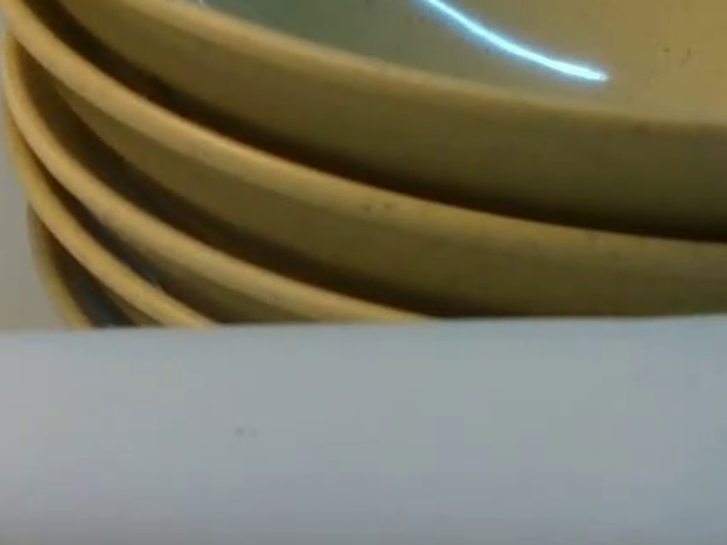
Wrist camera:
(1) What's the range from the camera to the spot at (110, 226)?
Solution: ~208 mm.
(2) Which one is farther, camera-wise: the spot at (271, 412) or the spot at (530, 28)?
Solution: The spot at (530, 28).
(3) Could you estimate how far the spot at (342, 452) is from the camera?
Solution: ~104 mm.
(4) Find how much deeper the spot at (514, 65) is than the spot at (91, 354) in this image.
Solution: ~218 mm.
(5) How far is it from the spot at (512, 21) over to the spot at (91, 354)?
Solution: ~236 mm.
